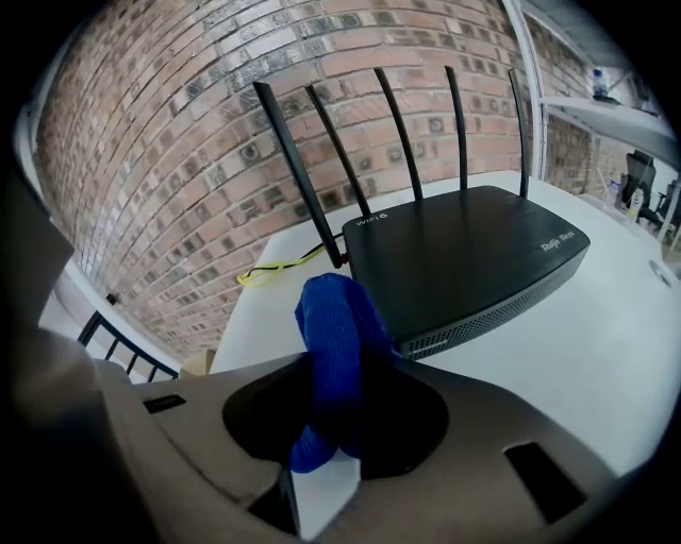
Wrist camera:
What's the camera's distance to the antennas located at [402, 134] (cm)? 16.3
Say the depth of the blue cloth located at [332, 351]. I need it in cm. 8.8
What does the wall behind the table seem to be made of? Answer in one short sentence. The wall seems to be made of brick.
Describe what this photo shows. A black Wi-Fi router with several upright antennas sits on a white tabletop, with a yellow cable beside it. A soft blue item is at the tips of the gripper in the foreground. Shelving and a dark chair can be seen in the background on the right.
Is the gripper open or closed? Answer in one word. Closed
